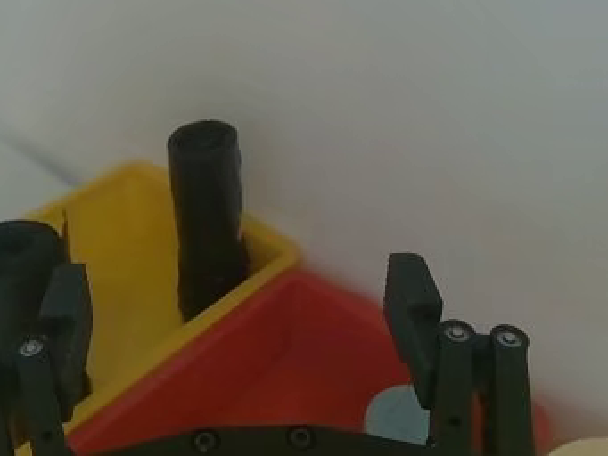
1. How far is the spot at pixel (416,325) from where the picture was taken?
about 16.5 centimetres
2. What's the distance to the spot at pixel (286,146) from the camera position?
about 47.0 centimetres
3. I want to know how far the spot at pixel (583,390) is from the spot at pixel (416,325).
about 28.1 centimetres
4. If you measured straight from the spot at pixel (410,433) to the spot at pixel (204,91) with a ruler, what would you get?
about 26.8 centimetres
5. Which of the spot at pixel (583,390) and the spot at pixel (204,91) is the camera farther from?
the spot at pixel (204,91)
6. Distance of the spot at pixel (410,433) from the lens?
about 35.9 centimetres
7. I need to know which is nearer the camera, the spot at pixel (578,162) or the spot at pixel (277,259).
the spot at pixel (578,162)
